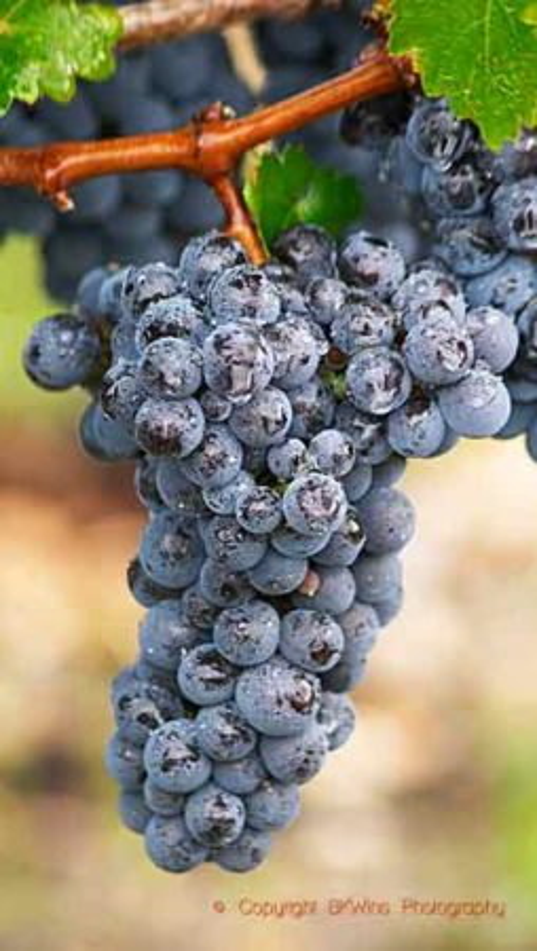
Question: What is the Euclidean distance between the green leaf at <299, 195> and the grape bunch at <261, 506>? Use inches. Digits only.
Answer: 4.9

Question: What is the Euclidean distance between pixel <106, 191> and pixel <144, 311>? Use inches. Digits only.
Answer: 6.2

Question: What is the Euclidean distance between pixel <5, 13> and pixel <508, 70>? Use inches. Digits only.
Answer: 4.4

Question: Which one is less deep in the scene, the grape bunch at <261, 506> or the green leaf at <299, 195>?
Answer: grape bunch

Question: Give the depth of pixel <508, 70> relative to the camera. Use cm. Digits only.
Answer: 66.3

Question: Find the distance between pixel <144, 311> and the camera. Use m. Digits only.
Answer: 0.644

